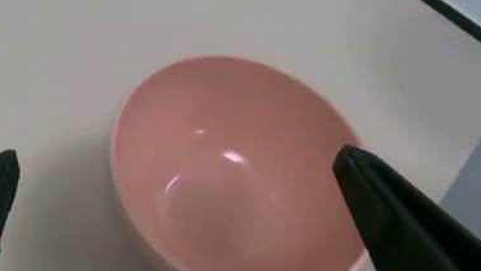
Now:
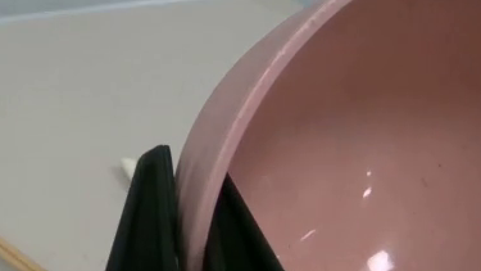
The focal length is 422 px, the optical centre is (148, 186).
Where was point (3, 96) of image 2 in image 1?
out of view
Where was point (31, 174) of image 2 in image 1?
out of view
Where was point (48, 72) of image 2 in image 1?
out of view
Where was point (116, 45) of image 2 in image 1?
out of view
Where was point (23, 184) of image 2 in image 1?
out of view
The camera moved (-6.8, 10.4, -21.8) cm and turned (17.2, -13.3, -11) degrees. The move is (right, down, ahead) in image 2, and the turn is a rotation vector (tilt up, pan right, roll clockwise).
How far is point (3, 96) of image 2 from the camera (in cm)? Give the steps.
Match in image 1: out of view, so can't triangulate
Estimated depth ≈ 55.4 cm
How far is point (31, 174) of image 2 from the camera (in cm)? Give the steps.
Match in image 1: out of view, so can't triangulate
Estimated depth ≈ 46.3 cm
